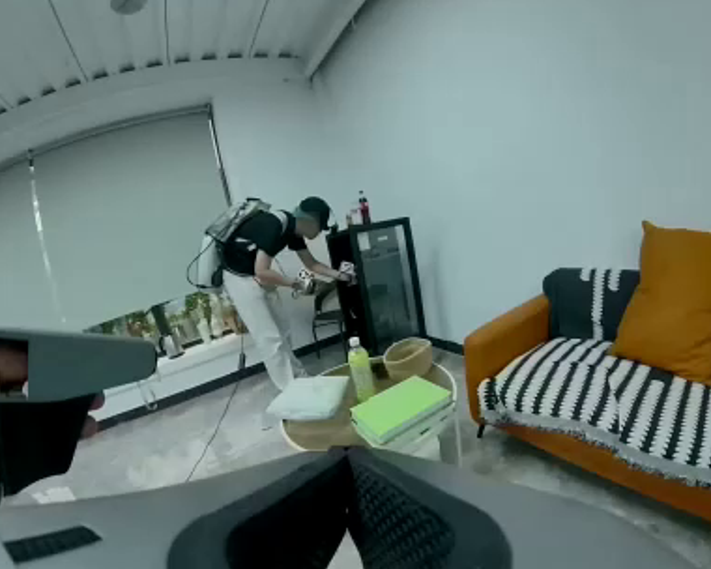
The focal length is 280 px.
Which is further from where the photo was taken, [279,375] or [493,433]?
[279,375]

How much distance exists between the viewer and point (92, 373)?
103 millimetres

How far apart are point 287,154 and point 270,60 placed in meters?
1.046

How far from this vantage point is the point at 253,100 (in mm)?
2508

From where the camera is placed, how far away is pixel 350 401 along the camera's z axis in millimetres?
914

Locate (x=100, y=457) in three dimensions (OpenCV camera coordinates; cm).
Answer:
(-191.5, 125.9, 142.2)

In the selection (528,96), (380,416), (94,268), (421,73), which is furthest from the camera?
(94,268)

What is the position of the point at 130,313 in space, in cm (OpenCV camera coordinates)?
(-211.9, 23.9, 221.2)

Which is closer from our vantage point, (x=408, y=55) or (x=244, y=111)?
(x=408, y=55)

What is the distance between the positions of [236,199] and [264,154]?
0.530 meters

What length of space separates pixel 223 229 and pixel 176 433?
1.540 metres

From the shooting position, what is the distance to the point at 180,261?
2.435 m

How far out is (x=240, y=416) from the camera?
184.3cm

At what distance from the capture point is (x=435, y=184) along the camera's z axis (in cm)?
183.7

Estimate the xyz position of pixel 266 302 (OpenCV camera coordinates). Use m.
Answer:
(-0.576, 0.112, 1.773)

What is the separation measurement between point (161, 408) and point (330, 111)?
11.102ft

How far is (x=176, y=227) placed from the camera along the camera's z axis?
2.409 m

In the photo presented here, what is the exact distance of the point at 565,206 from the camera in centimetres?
114.2

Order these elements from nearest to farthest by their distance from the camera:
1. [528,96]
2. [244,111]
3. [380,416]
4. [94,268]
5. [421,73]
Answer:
[380,416] → [528,96] → [421,73] → [94,268] → [244,111]

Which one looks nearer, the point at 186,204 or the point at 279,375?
the point at 279,375

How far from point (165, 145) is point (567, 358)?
345.5 cm

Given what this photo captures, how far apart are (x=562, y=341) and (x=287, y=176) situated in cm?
259.7

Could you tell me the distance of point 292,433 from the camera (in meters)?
0.804
